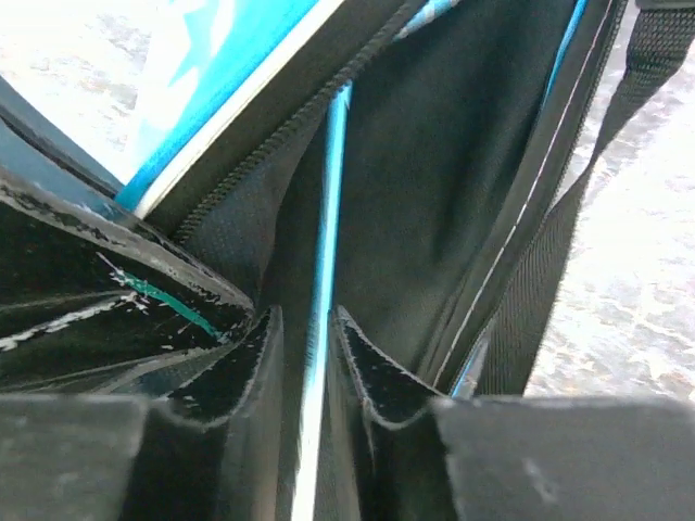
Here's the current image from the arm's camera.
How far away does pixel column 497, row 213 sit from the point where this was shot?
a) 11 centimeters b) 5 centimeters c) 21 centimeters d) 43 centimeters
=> c
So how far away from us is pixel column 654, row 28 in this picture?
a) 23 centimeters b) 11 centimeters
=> a
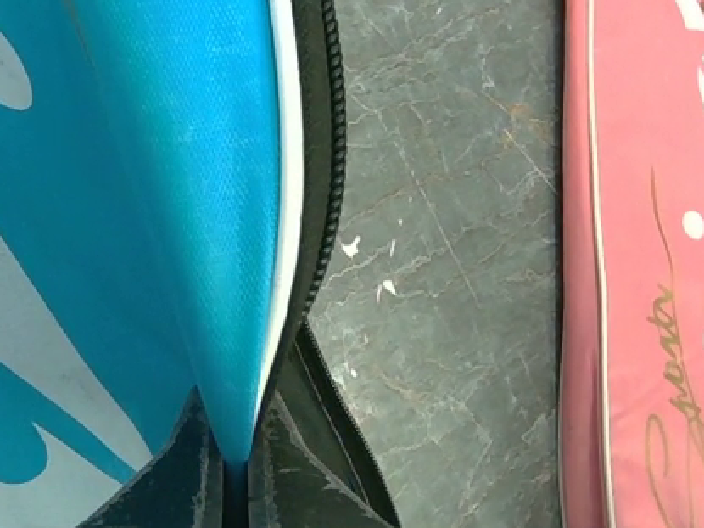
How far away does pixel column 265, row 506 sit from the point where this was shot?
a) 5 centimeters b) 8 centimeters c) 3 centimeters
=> b
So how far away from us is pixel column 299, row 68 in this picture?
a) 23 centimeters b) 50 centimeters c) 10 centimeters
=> c
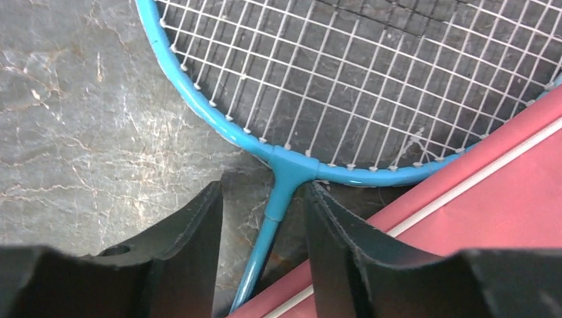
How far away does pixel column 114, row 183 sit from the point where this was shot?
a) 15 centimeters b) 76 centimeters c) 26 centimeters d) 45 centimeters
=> a
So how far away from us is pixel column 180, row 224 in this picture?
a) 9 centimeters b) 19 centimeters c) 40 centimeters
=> a
